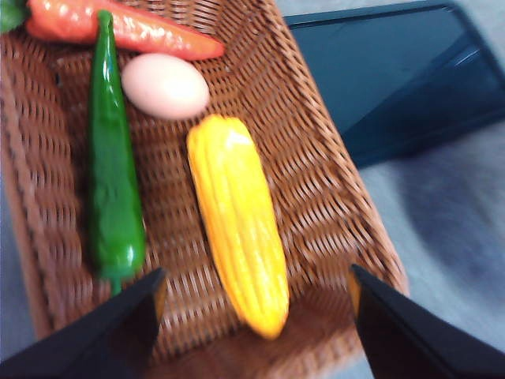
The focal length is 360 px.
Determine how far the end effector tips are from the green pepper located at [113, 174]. 141 millimeters
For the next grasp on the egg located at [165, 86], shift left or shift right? Left
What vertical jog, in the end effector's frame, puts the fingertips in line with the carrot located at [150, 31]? Up by 86 millimeters
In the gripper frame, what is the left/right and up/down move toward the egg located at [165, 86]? Left by 64 millimeters, then up by 52 millimeters
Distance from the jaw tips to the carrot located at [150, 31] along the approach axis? 172 millimeters
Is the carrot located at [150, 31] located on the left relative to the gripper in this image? Yes
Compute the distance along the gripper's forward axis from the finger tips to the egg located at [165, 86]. 146 millimeters
